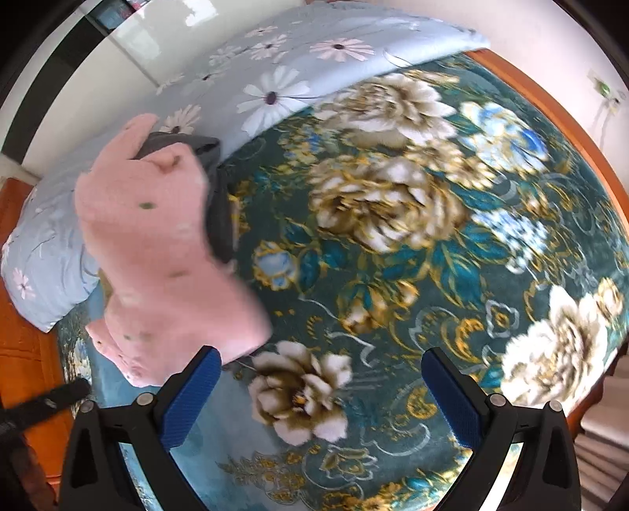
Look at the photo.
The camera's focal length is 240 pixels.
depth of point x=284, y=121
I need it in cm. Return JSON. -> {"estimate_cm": 41.4}
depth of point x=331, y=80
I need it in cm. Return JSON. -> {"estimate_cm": 38.4}
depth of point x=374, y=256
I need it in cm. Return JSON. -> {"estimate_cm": 31.0}
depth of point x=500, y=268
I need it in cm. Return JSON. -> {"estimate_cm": 25.3}
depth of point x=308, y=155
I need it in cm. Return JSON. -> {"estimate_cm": 37.6}
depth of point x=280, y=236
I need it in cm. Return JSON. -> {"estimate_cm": 35.7}
